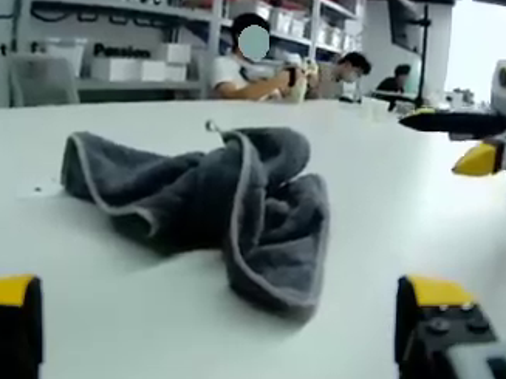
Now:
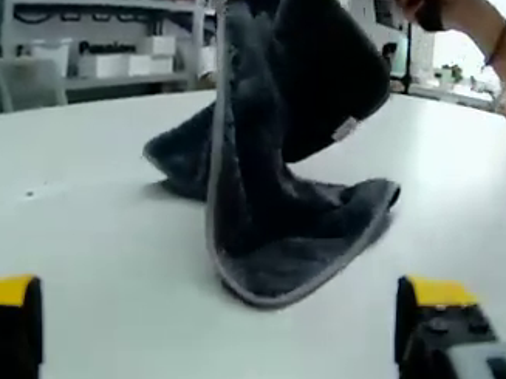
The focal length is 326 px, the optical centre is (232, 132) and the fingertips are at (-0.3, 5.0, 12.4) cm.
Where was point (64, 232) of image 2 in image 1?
[66, 232]
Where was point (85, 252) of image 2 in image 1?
[87, 254]
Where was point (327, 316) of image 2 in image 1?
[326, 325]
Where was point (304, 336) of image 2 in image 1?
[302, 344]
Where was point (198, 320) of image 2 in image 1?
[197, 326]
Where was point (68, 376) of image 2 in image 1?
[66, 376]
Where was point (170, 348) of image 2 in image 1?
[169, 354]
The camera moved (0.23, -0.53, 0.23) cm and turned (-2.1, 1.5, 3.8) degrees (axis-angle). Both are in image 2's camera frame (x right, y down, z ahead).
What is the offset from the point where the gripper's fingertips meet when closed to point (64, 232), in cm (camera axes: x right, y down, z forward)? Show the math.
Same point in image 1: (66, 232)
Lens distortion: too large to triangulate
Estimated depth: about 28.4 cm
Right of the camera: about -16.9 cm
Down from the camera: about 10.1 cm
Offset = (right, down, depth) - fingertips = (-16.9, 10.1, 28.4) - (-0.3, 5.0, 12.4) = (-16.6, 5.1, 16.0) cm
Between the fingers? no
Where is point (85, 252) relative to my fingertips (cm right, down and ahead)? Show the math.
Same point in image 1: (87, 254)
Lens distortion: too large to triangulate
Estimated depth: about 25.9 cm
Right of the camera: about -13.3 cm
Down from the camera: about 10.9 cm
Offset = (right, down, depth) - fingertips = (-13.3, 10.9, 25.9) - (-0.3, 5.0, 12.4) = (-13.0, 5.9, 13.5) cm
Between the fingers? no
